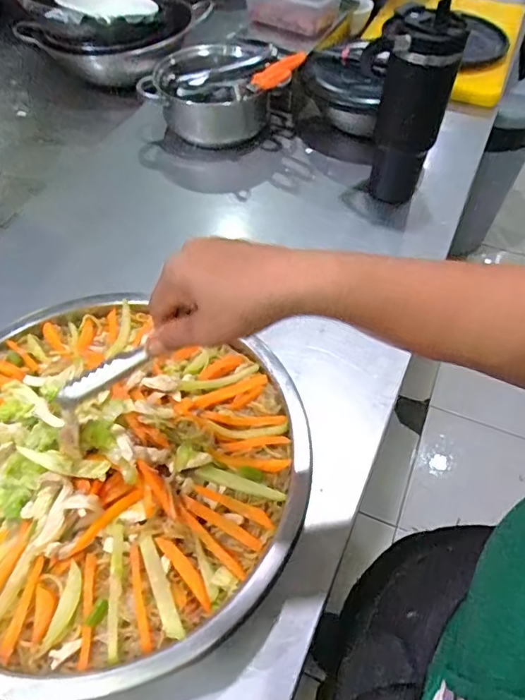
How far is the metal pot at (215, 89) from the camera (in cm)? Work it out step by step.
Opposite edges: (137, 93), (269, 93)
Actual span ≈ 22.5 cm
Span in pixels = 269 - 137 = 132 px
Focal length ≈ 510 px
Distance from the camera = focal length × actual span / span in pixels = 510 × 22.5 / 132 = 86.9 cm
